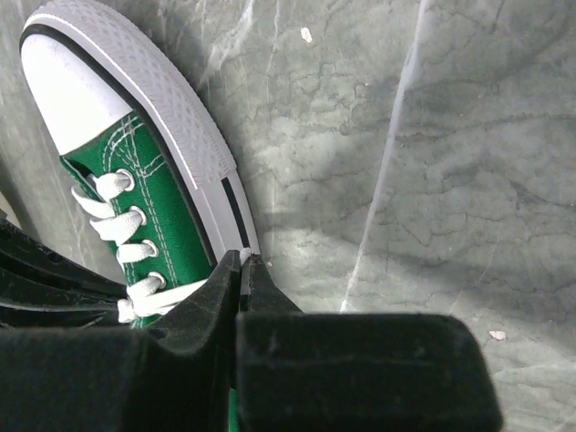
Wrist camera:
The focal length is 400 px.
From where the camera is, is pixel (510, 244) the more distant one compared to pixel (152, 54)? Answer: no
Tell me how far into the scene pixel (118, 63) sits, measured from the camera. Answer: about 5.5 inches
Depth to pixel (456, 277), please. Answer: about 4.9 inches
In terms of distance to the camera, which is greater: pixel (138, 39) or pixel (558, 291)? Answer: pixel (138, 39)
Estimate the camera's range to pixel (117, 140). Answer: about 5.9 inches
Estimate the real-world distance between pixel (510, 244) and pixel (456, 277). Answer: about 0.8 inches
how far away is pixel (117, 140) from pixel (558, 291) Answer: about 6.0 inches
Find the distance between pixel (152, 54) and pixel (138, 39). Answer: about 0.3 inches
